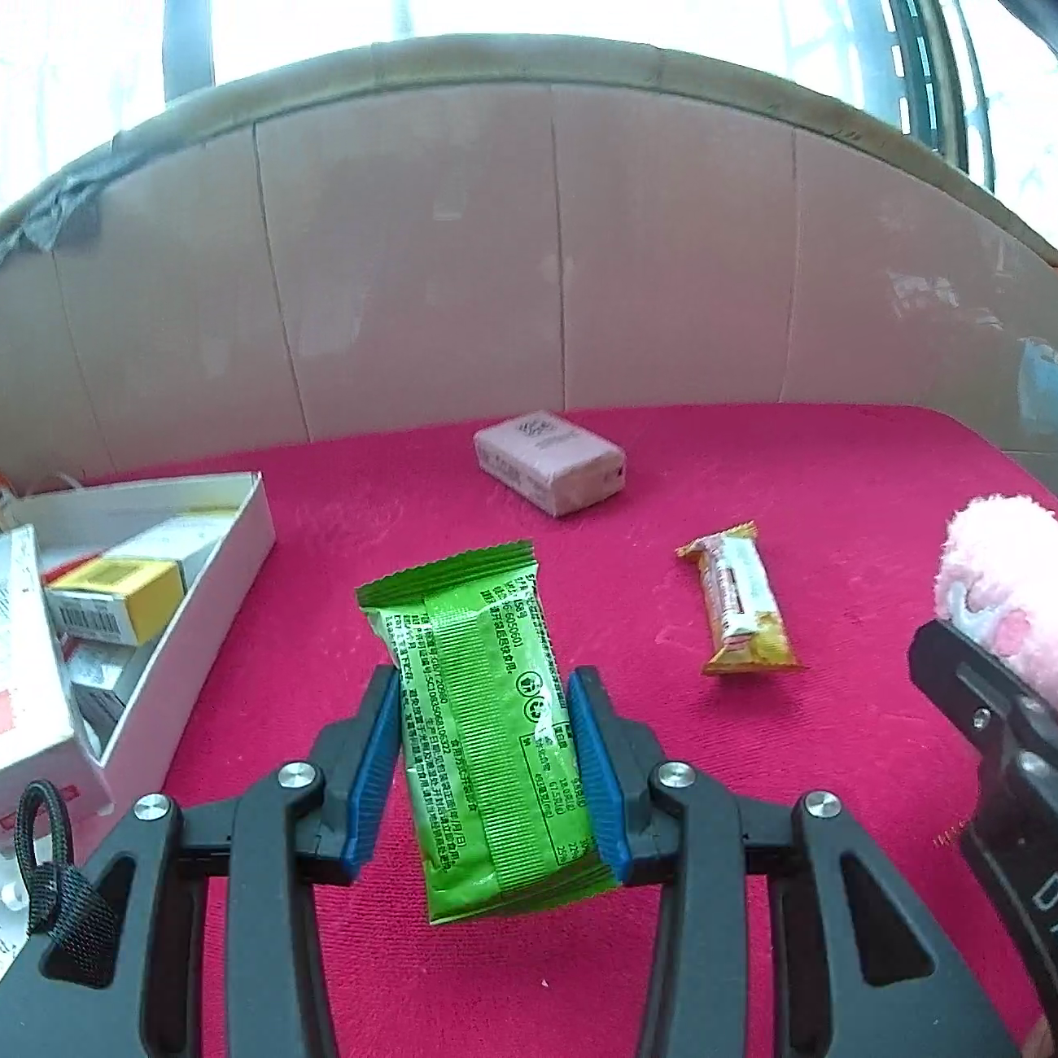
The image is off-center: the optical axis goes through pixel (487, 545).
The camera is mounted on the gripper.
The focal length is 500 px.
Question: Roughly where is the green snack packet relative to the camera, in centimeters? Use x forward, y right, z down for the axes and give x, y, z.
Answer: 9.2, 0.4, 5.6

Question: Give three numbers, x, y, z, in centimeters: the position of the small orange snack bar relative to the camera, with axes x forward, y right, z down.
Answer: 15.3, 9.2, 3.2

